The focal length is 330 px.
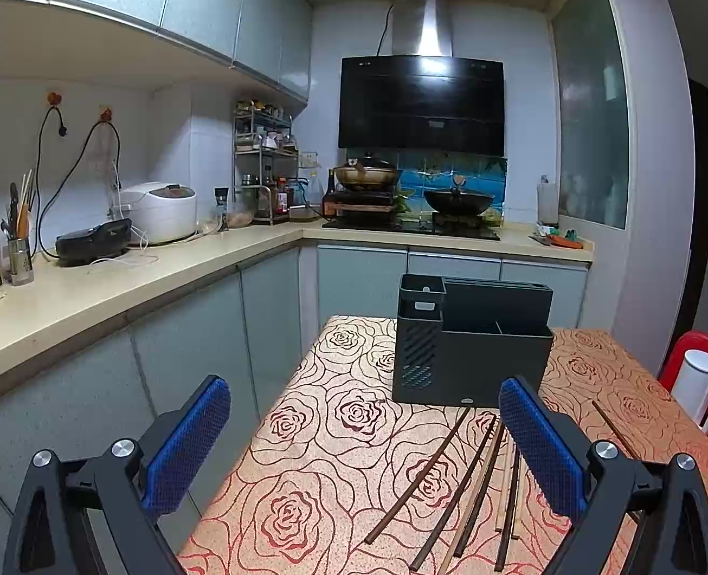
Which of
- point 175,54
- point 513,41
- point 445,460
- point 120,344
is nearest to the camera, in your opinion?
point 445,460

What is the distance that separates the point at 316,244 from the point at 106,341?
958mm

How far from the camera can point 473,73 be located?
4.466 feet

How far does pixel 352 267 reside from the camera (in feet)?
4.41

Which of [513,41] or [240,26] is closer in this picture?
[240,26]

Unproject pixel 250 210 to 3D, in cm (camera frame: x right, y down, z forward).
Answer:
(-48.6, -36.3, 149.3)

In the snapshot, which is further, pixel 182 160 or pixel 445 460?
pixel 182 160

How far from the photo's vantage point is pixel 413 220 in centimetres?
157.6

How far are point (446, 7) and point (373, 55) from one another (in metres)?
0.53

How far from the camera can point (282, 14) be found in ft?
4.03

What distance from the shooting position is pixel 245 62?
1082 mm

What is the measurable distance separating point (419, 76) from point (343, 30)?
591mm

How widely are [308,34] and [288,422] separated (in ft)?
6.66

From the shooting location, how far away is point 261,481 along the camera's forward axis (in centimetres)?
29.6

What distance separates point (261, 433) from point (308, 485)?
4.03 inches

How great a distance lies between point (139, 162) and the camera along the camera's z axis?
3.759 feet

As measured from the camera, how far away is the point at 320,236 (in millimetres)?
1338

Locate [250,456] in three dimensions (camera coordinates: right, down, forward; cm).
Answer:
(-11.7, 19.0, 33.1)

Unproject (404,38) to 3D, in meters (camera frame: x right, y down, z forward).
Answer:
(0.263, -1.339, 1.416)

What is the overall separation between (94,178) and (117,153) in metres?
0.15

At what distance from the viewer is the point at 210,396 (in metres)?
0.10

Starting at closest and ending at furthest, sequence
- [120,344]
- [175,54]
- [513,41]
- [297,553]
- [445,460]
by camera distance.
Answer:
[297,553], [445,460], [120,344], [175,54], [513,41]

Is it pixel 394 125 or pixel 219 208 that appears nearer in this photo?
pixel 219 208
